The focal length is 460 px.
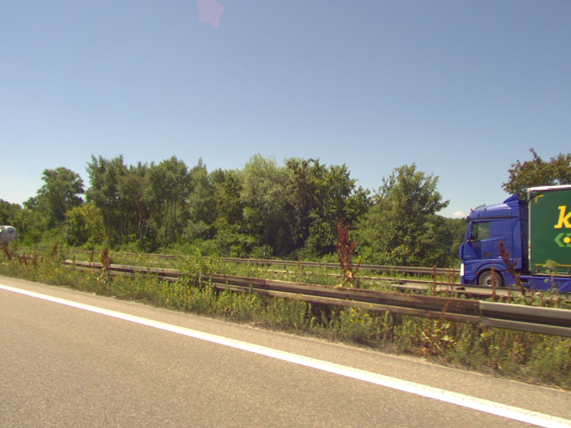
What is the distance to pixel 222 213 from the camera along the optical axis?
58.1 m

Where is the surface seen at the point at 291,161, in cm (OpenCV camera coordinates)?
(67, -514, 4621)

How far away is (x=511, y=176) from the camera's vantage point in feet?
92.3

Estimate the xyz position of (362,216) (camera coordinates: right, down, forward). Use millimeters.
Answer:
(6705, 199, 39087)

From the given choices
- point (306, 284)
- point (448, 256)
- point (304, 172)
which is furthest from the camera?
point (304, 172)

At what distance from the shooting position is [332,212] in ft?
126

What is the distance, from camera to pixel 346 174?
1545 inches

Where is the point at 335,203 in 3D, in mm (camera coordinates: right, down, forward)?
(4199, -892, 37614)

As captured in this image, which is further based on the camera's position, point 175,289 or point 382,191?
point 382,191

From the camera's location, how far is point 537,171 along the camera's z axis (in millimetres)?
26777

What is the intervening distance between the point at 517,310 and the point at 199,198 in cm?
5313

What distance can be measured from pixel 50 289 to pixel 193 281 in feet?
22.8

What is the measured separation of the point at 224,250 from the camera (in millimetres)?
45837

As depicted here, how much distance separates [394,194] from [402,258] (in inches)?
344

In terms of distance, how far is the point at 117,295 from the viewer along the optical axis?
40.0 feet

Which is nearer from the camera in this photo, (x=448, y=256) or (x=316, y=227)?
(x=448, y=256)

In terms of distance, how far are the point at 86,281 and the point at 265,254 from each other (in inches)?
1140

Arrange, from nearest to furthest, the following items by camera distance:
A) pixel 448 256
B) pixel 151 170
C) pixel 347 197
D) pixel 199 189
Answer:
1. pixel 448 256
2. pixel 347 197
3. pixel 199 189
4. pixel 151 170

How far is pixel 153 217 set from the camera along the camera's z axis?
6450 cm

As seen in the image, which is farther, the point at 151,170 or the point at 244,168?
the point at 151,170

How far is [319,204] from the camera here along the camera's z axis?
1570 inches

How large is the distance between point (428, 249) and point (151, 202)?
35847mm

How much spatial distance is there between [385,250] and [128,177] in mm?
38271
